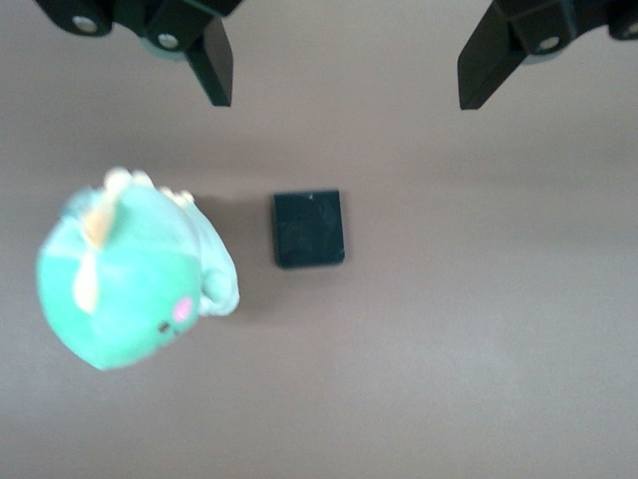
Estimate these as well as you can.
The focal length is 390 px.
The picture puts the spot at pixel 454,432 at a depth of 0.396 metres.
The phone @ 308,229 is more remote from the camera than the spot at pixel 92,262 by 0.190 metres.
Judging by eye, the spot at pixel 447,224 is 0.437 metres from the camera.
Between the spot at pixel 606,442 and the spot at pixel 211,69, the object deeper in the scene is the spot at pixel 606,442.
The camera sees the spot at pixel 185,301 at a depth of 0.266 metres.
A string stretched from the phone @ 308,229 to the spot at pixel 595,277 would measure 0.330 metres.
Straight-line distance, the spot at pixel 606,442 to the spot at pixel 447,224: 0.281 metres.
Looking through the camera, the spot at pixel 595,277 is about 0.433 metres away.
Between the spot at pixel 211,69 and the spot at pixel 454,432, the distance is 0.415 metres.
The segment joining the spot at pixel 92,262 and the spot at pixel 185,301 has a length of 0.064 metres.
